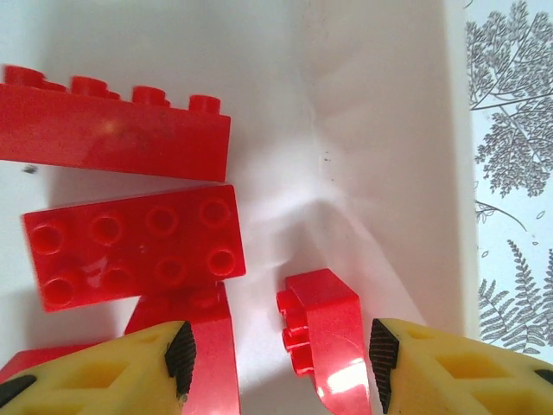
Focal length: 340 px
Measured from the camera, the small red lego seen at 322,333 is 11.2 cm away.
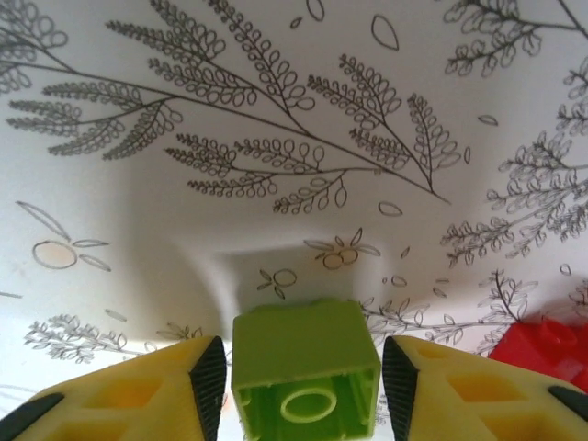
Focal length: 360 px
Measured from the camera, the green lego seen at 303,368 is 7.6 cm away.
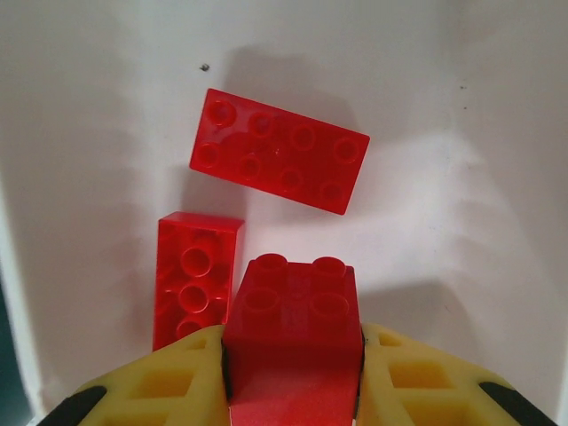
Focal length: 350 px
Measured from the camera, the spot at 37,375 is 10.4 cm away.
